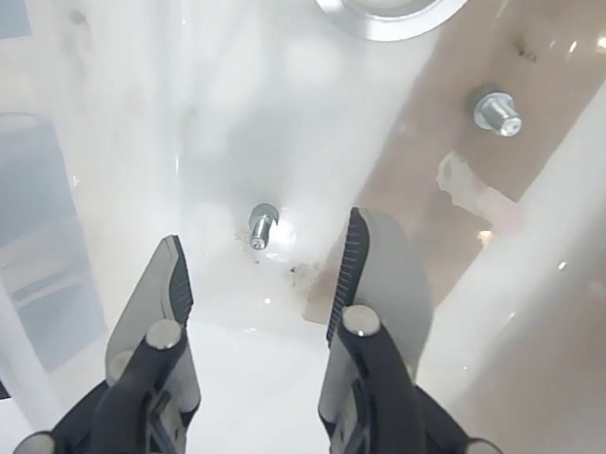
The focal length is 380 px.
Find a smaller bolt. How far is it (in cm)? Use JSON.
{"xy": [261, 226], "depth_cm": 16.7}
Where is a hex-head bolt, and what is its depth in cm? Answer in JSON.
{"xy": [497, 111], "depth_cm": 12.1}
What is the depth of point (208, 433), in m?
0.307
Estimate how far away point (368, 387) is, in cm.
7.4
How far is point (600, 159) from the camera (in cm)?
14.0
